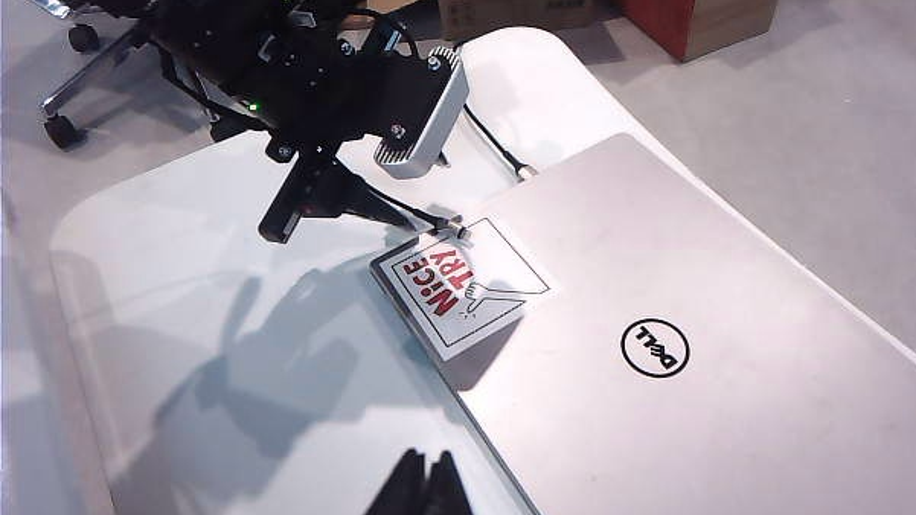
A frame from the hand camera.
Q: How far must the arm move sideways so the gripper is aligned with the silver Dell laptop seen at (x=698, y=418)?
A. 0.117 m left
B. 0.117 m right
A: B. 0.117 m right
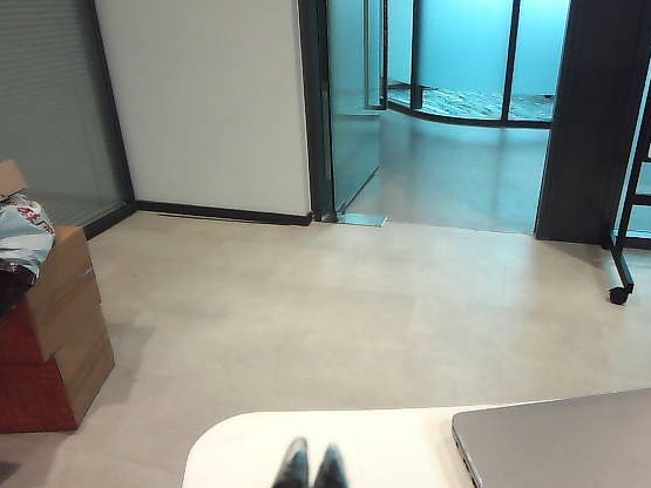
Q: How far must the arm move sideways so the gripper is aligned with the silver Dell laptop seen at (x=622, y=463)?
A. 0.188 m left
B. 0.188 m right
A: B. 0.188 m right
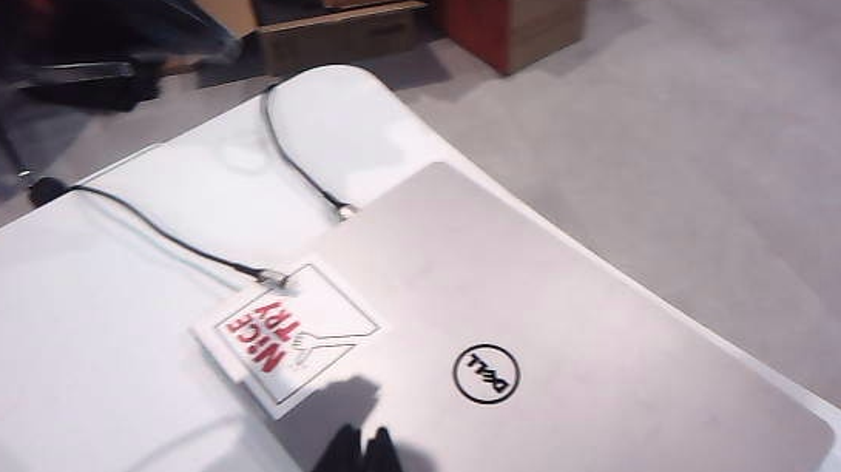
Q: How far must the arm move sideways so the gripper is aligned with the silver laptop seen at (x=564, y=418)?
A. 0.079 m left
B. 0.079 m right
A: B. 0.079 m right
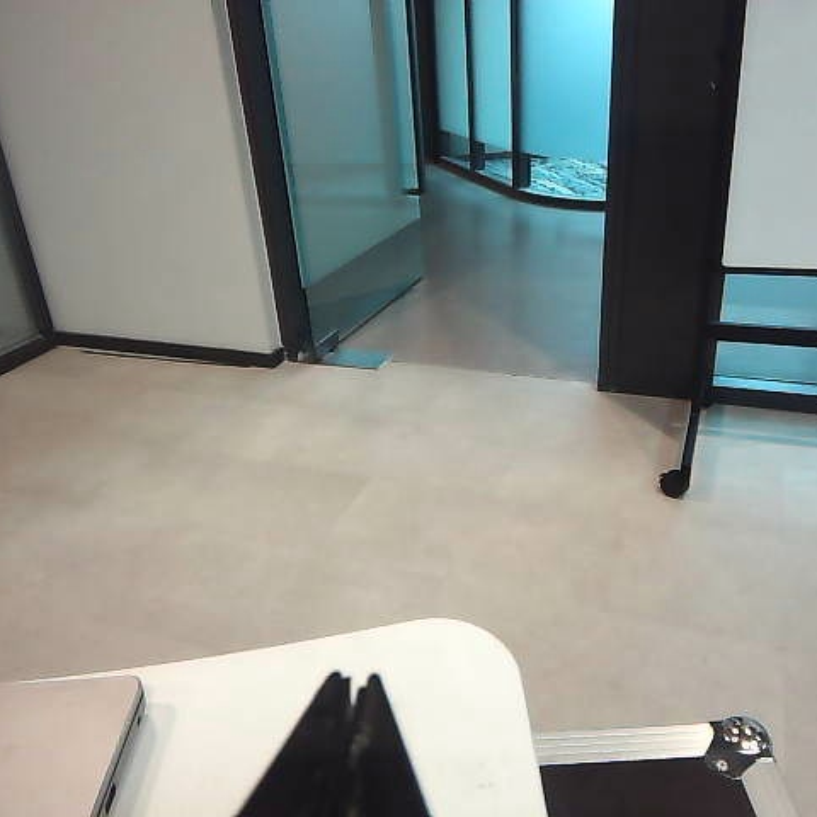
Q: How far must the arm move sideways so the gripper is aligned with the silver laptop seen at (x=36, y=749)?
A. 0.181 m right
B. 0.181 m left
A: B. 0.181 m left
